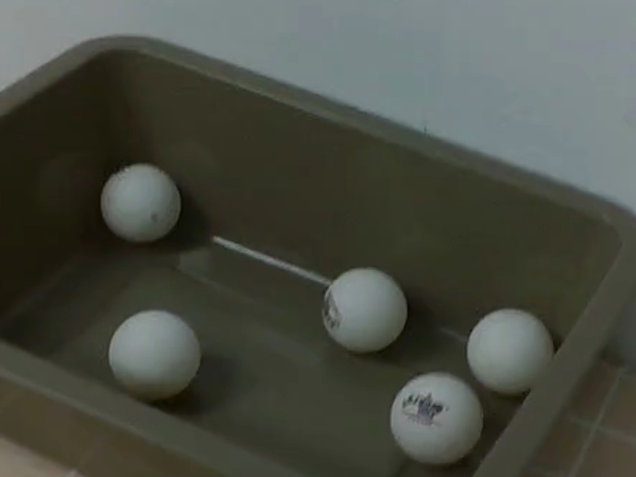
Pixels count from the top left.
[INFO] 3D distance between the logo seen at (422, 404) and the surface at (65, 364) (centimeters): 17.2
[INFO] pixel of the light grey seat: not found
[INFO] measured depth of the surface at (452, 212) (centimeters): 60.2
